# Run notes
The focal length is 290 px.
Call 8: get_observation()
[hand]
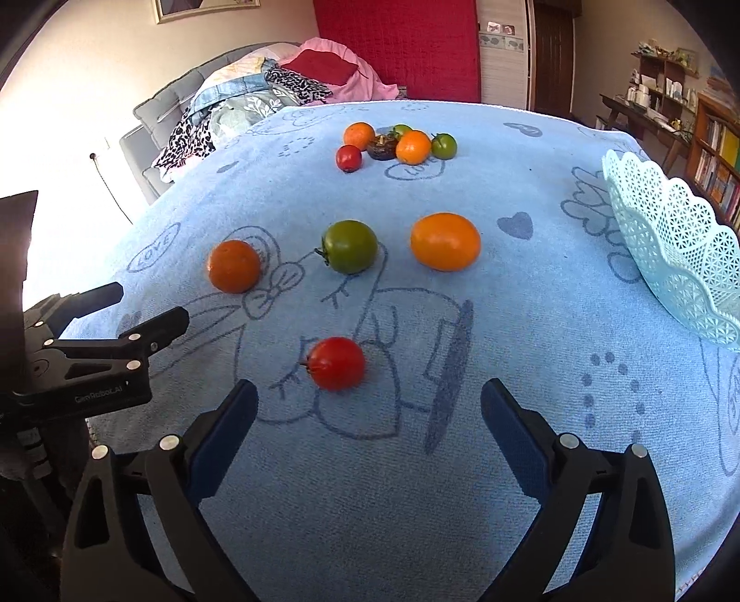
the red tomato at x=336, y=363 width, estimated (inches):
1.1
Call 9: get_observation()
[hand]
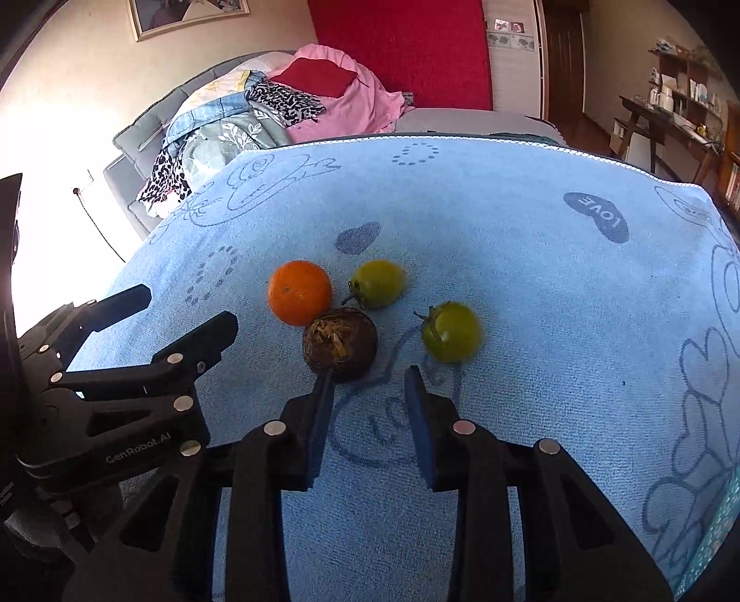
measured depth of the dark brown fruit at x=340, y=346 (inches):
4.9
